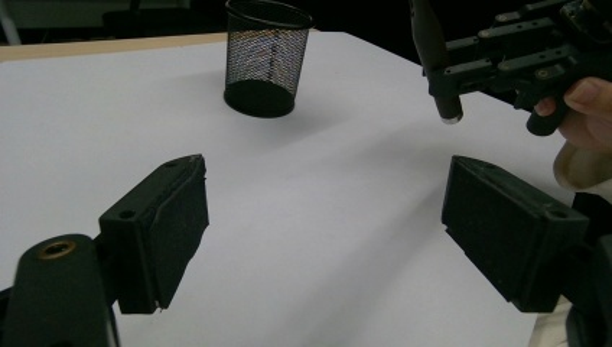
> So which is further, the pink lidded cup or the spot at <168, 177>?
This photo doesn't show any pink lidded cup.
> How far does the camera sit from the spot at <442, 133>?
Approximately 40.3 centimetres.
> I want to know how far the cup is from the camera.
It's roughly 30.2 centimetres from the lens.
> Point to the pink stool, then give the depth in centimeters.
I can't tell, because I don't see any pink stool.
